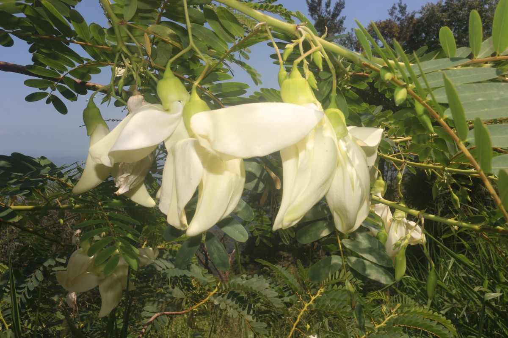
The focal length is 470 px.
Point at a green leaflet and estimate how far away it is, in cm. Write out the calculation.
Pixel: (456, 109)
Edge pixels: (445, 74), (465, 140)
Size in pixels = sqrt((465 - 445)^2 + (140 - 74)^2) = 69 px
Real size: about 3.8 cm
Depth = focal length * real size / size in pixels = 470 * 3.8 / 69 = 25.9 cm
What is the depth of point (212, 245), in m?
0.378
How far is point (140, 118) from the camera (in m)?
0.284
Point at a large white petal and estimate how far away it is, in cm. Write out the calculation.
Pixel: (253, 127)
Edge pixels: (195, 134), (320, 119)
Size in pixels = sqrt((320 - 195)^2 + (134 - 119)^2) = 126 px
Real size: about 6.7 cm
Depth = focal length * real size / size in pixels = 470 * 6.7 / 126 = 25.0 cm
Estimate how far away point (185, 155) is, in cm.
26.8
